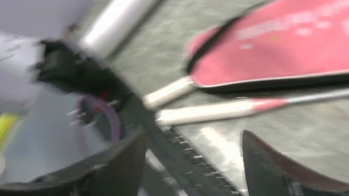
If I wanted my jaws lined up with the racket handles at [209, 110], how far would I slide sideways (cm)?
right 1.6 cm

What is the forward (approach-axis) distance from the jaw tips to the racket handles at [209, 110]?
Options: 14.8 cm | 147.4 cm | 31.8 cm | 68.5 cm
14.8 cm

